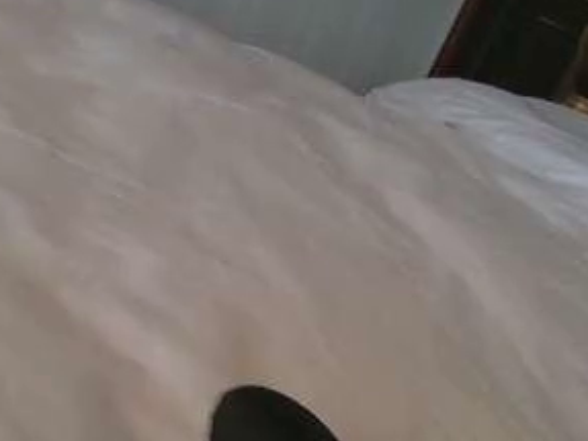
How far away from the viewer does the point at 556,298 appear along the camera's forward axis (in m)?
0.646

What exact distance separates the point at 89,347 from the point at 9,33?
0.453m

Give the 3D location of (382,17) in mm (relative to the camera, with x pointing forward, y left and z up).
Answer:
(3487, -345, 809)

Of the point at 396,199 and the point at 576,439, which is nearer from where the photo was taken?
the point at 576,439

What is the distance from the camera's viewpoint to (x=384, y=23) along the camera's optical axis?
3498 millimetres

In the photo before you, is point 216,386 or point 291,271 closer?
point 216,386

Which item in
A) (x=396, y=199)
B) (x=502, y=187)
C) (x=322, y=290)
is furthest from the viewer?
(x=502, y=187)

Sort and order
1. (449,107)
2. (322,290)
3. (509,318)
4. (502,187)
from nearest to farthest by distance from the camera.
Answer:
1. (322,290)
2. (509,318)
3. (502,187)
4. (449,107)

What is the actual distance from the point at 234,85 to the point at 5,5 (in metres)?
0.246

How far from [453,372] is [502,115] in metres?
0.948

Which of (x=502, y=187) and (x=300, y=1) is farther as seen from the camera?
(x=300, y=1)

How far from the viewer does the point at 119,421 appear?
0.286 m

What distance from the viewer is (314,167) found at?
739 millimetres

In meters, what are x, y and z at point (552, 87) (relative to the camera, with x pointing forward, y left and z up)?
(3.516, -1.035, 0.523)

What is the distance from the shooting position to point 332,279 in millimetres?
512

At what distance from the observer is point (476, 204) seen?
826mm

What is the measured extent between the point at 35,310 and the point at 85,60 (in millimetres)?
448

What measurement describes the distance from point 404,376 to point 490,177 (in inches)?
27.50

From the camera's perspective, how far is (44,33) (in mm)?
747

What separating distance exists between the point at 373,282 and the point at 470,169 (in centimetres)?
60.1

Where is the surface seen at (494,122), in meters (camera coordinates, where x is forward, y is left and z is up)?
(1.325, -0.306, 0.146)

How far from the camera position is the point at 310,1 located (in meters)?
3.372

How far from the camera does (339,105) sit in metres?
1.124
